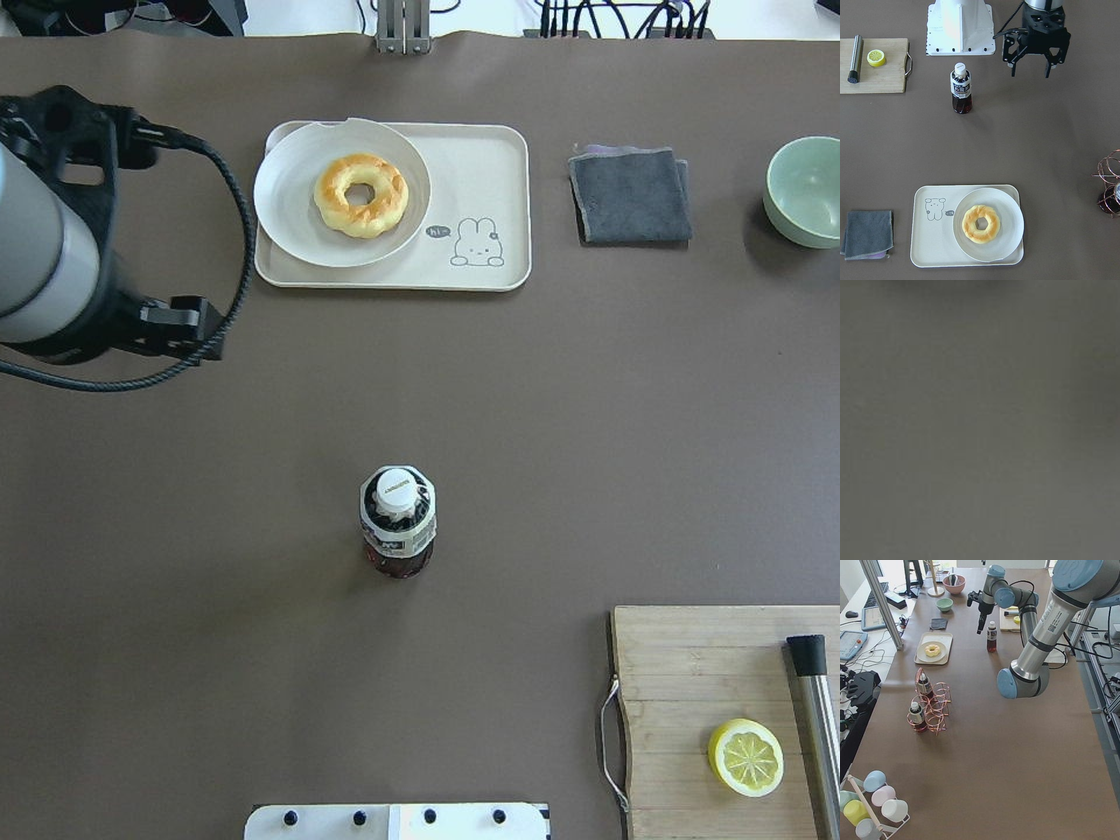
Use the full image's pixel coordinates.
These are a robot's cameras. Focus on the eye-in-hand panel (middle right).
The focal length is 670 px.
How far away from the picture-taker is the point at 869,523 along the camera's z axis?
1.568 feet

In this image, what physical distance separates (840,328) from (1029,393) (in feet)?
0.51

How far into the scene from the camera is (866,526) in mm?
479

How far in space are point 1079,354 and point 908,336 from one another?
0.13 m

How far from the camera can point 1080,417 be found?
1.433ft

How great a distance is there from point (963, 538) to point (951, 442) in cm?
6.7

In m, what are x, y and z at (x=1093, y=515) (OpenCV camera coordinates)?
(0.072, 0.062, 0.421)

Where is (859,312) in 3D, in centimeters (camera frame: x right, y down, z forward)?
(-8.6, -7.8, 51.4)

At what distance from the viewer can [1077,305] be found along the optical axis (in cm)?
45.3

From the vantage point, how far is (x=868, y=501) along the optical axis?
0.48 metres

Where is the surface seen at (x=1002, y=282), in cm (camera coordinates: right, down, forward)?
(1.6, -9.7, 47.7)

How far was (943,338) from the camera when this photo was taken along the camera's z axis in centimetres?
48.5

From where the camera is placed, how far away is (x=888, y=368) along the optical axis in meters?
0.50

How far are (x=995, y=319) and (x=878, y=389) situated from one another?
9.8 cm

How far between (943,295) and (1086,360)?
11.8 cm

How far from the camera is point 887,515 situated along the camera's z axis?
47.5cm

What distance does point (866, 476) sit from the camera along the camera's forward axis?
0.49 m

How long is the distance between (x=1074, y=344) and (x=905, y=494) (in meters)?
0.15
